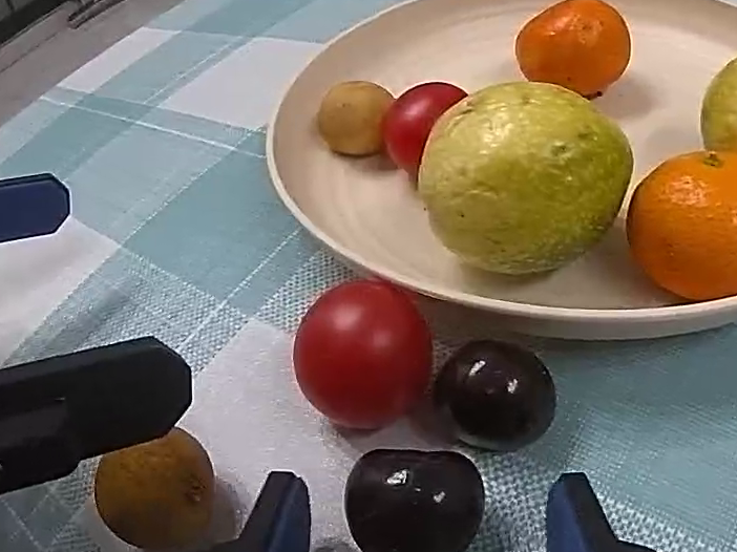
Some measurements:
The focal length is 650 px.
Prompt: Seen from the camera, which direction should I sweep my arm to get from the brown longan over to the red tomato located at (363, 354): left or right?
Response: right

Prompt: Which way could the brown longan slide in the image and risk hitting the red tomato located at (363, 354), left or right?
Response: right

Prompt: Using top-left origin pixel coordinates, which of the brown longan or the red tomato located at (363, 354) has the maximum vertical coordinate?
Response: the brown longan

